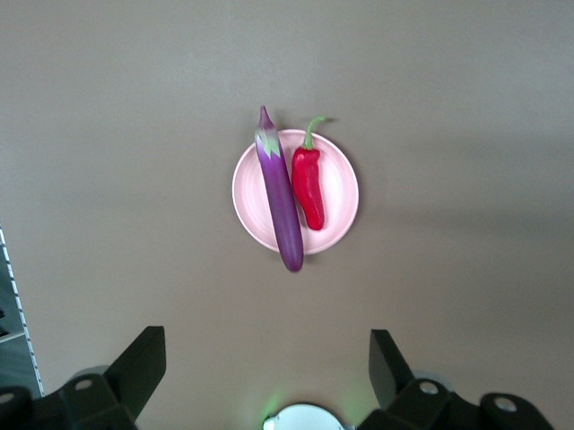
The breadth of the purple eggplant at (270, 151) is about 37 mm.
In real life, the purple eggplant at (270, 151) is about 248 mm long.
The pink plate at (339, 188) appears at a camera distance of 541 mm.
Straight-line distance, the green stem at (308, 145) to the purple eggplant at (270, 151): 56 mm.
